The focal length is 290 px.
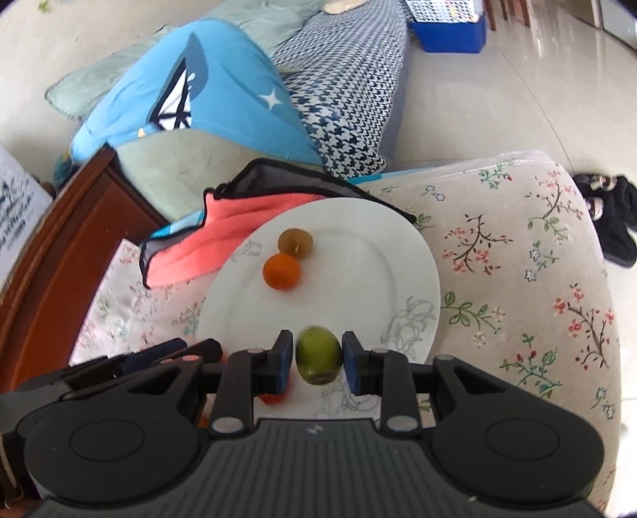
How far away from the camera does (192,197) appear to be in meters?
0.421

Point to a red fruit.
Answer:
(273, 397)

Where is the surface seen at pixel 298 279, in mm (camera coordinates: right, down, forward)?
(-12, 9, 233)

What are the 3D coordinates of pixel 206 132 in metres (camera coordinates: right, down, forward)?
(-0.124, -0.156, 0.302)

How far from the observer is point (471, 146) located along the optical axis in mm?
713

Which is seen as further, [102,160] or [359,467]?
[102,160]

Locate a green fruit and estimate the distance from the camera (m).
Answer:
[319,355], 0.130 m

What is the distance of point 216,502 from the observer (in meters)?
0.035

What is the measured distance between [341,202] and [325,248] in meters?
0.044

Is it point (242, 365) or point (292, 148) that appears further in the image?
point (292, 148)

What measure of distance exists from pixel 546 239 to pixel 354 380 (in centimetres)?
18.6

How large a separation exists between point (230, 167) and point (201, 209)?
12.3 centimetres

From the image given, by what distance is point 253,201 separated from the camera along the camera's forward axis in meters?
0.292

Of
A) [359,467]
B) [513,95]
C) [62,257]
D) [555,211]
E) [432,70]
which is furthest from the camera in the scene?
[432,70]

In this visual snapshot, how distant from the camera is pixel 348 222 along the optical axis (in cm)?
24.4

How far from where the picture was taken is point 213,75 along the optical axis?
9.47 inches

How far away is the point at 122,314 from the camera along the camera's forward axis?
35.5 cm

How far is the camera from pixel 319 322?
0.214 m

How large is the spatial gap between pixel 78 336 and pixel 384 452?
462 mm

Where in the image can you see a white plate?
(398, 255)

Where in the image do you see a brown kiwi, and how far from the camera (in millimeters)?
(295, 243), 238 millimeters

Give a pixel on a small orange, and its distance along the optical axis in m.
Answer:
(282, 272), 0.227 m
